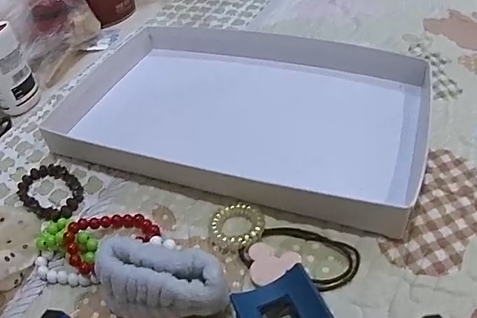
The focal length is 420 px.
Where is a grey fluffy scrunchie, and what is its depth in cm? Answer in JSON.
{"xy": [148, 281], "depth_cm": 23.4}
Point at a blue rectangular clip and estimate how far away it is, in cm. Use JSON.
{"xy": [294, 291], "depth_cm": 24.0}
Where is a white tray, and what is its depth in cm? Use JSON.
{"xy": [317, 128], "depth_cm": 36.9}
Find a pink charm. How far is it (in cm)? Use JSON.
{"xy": [267, 266], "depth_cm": 27.7}
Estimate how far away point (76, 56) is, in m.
0.53
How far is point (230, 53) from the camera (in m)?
0.47
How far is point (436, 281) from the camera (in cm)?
25.9
